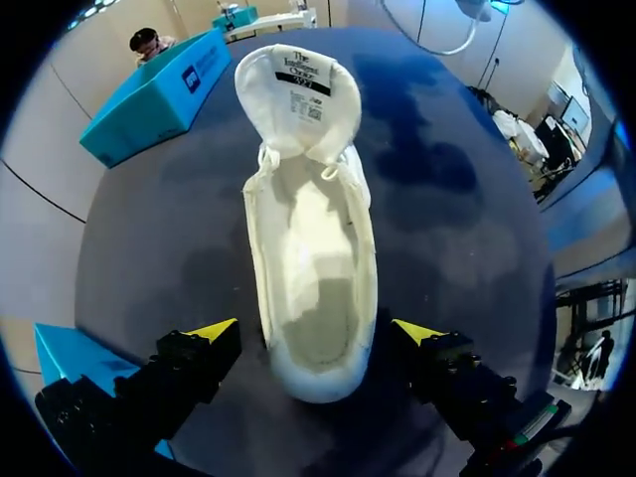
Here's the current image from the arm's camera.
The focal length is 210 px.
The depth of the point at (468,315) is 0.182 m.
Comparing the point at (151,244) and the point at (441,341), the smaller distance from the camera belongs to the point at (441,341).
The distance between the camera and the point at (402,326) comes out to 0.087 m.
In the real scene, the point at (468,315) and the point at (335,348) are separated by 0.155 m, point to point.
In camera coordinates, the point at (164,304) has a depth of 0.208 m.
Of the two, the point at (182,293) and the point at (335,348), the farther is the point at (182,293).
